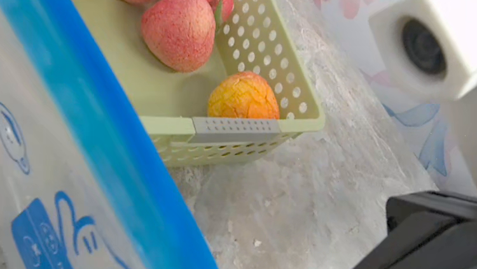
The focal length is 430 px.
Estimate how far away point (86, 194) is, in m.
0.10
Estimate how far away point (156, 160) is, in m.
0.09
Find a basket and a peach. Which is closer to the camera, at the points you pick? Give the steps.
Basket: pixel (193, 141), depth ≈ 27.8 cm
Peach: pixel (177, 23), depth ≈ 35.4 cm
Depths: 27.8 < 35.4
Answer: basket
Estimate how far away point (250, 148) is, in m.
0.36
